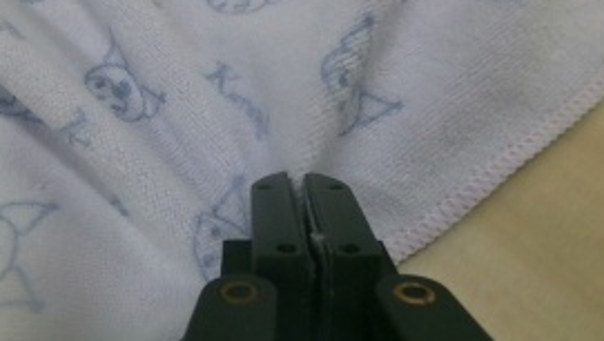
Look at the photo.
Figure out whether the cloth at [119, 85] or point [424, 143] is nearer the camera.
point [424, 143]
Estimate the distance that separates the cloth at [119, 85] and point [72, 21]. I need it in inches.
1.4 in
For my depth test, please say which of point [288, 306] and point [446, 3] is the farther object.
point [446, 3]
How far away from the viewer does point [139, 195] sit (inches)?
4.6 in
